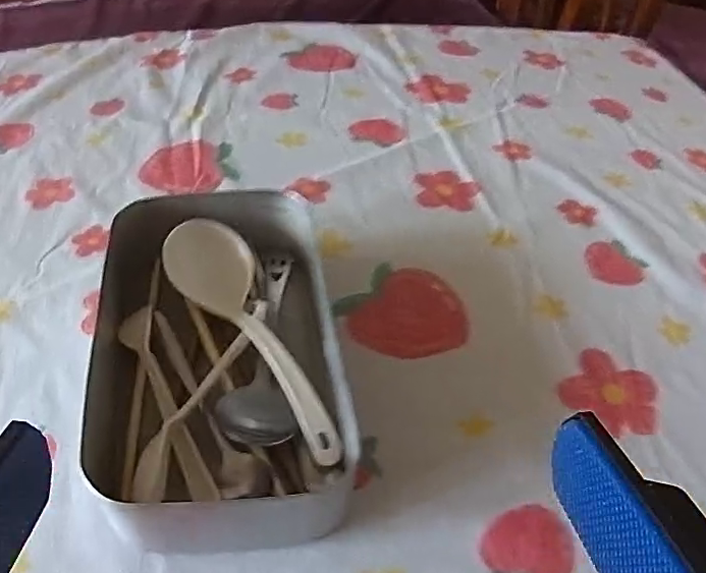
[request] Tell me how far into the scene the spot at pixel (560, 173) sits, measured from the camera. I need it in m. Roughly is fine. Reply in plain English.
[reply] The z-distance from the camera to the spot at pixel (560, 173) is 0.53 m.
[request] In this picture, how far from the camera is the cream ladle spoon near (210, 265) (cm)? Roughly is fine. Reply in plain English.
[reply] In camera coordinates, the cream ladle spoon near (210, 265) has a depth of 37 cm.
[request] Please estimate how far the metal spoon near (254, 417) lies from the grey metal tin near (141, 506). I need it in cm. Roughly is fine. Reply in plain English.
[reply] Measured point to point, the metal spoon near (254, 417) and the grey metal tin near (141, 506) are 9 cm apart.
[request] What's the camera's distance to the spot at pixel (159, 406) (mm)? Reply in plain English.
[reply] The camera sees the spot at pixel (159, 406) at a depth of 318 mm.
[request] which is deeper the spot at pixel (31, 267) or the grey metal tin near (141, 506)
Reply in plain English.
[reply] Of the spot at pixel (31, 267) and the grey metal tin near (141, 506), the camera is farther from the spot at pixel (31, 267).
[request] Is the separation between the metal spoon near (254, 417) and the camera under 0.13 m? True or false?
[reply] False
